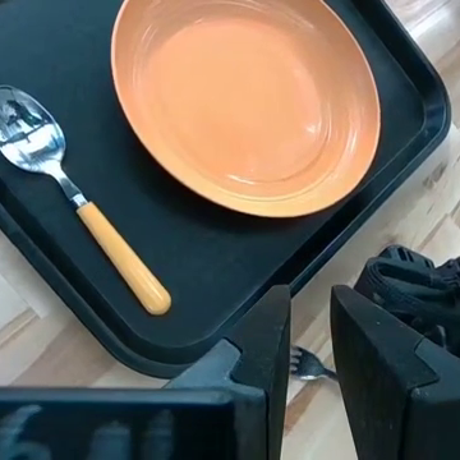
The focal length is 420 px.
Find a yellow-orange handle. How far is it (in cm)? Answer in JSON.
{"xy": [143, 283], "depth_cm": 30.7}
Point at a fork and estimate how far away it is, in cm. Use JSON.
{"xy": [308, 369], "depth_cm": 35.6}
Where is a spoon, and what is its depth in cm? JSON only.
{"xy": [24, 129], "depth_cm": 29.1}
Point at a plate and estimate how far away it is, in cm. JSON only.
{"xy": [245, 84], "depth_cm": 39.0}
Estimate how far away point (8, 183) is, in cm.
29.1
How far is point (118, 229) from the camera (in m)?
0.32
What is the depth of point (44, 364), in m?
0.28
